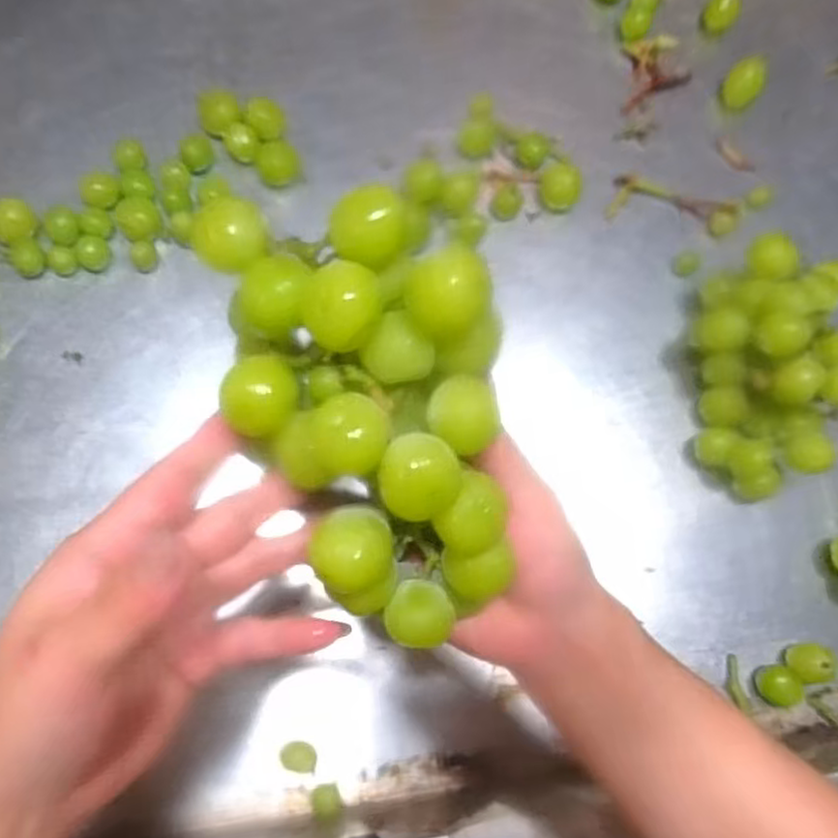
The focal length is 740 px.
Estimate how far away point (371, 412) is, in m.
0.225
